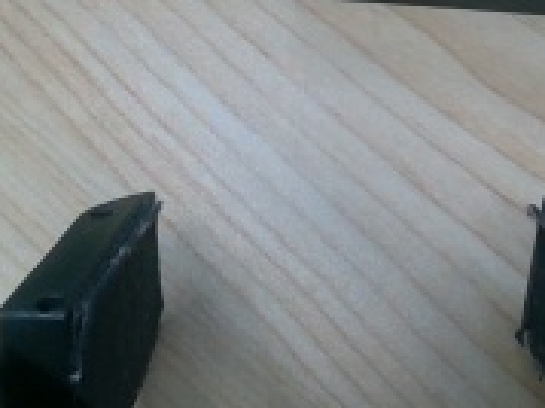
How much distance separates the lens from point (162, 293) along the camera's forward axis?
4.02 inches

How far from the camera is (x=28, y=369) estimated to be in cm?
6.7

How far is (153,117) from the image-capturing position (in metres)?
0.129

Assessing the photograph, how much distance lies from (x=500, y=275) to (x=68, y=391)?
7.3 centimetres

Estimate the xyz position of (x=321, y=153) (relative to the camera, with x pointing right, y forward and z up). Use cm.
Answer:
(0.9, 12.4, 0.9)

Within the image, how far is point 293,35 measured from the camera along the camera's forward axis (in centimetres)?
13.9

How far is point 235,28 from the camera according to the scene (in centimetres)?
14.0

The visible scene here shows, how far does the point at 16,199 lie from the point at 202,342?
0.144 ft

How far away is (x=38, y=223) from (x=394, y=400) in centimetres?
6.7

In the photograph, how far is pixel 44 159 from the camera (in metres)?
0.124

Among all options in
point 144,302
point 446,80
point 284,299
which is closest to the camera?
point 144,302

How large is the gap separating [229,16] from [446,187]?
0.059 m

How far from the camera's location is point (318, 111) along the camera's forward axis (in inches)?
5.07

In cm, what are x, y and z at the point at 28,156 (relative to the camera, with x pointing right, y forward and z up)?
(-4.6, 12.4, 0.9)

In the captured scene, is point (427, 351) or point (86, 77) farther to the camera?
point (86, 77)

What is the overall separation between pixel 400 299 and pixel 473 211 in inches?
0.87

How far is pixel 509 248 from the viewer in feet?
0.371

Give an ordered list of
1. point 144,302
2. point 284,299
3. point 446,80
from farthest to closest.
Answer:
point 446,80, point 284,299, point 144,302

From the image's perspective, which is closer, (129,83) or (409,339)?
(409,339)

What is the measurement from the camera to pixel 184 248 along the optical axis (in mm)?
114

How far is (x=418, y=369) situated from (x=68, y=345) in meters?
0.057

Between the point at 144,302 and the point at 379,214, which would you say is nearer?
the point at 144,302

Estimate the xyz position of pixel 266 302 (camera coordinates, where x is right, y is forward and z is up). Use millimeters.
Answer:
(-1, 109, -16)
